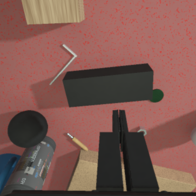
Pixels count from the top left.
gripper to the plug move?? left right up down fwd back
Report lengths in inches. 2.5 inches to the left, 4.5 inches down, 3.4 inches forward
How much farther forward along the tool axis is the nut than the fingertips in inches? 3.4 inches
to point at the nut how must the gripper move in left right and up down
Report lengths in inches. 1.9 inches to the right, 3.2 inches down
